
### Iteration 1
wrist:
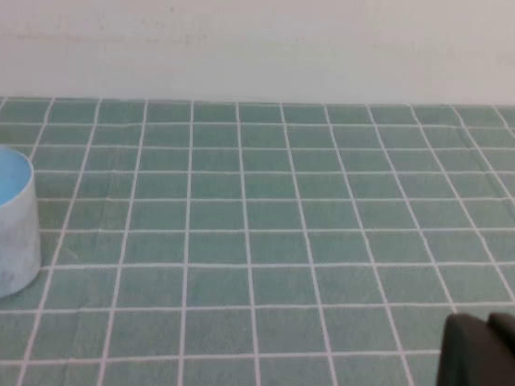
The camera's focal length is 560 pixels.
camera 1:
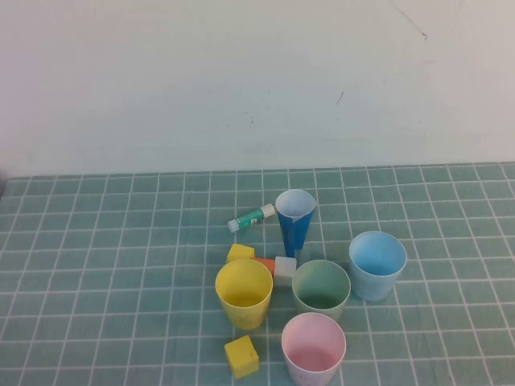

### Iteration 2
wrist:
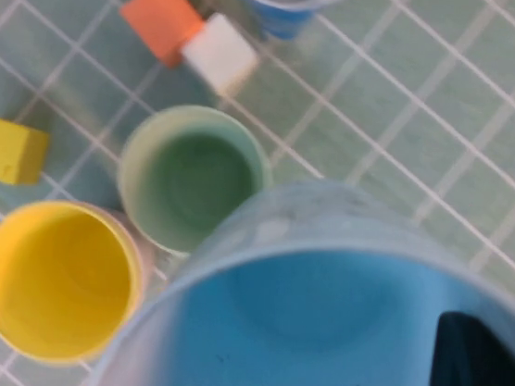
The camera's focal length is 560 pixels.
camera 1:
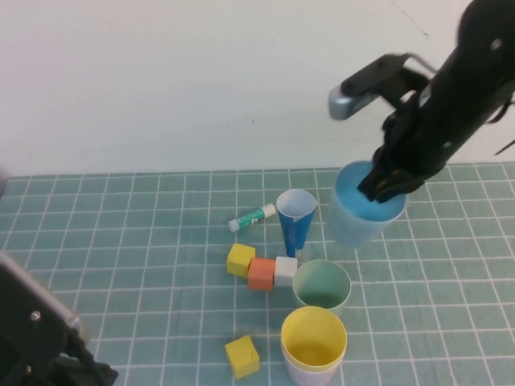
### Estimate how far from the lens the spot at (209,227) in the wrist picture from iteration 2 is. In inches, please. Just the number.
14.6

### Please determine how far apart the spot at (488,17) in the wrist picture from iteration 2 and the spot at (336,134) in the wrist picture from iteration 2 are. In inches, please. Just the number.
5.0

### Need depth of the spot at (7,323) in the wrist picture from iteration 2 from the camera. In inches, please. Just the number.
11.1

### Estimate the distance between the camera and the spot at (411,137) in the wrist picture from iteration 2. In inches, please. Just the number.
14.8

